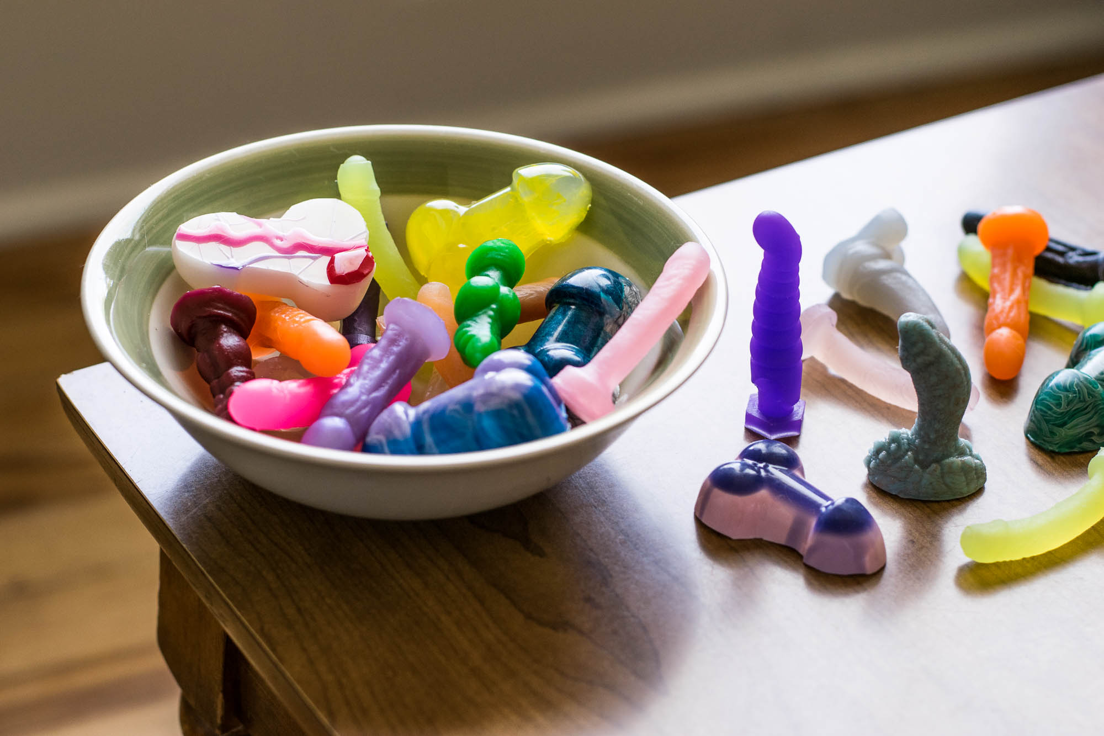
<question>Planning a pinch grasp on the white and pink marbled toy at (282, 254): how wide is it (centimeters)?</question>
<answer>Maybe 2.6 centimeters.</answer>
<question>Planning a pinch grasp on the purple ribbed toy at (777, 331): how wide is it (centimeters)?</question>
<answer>Maybe 1.3 centimeters.</answer>
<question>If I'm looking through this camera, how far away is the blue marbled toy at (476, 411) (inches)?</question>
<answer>15.8 inches, roughly.</answer>
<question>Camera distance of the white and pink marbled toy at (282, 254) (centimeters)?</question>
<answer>That's 46.1 centimeters.</answer>
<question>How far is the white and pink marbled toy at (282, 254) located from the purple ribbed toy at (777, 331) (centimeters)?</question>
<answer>Looks like 14.2 centimeters.</answer>
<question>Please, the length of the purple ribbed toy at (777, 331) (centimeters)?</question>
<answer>It's 6.5 centimeters long.</answer>
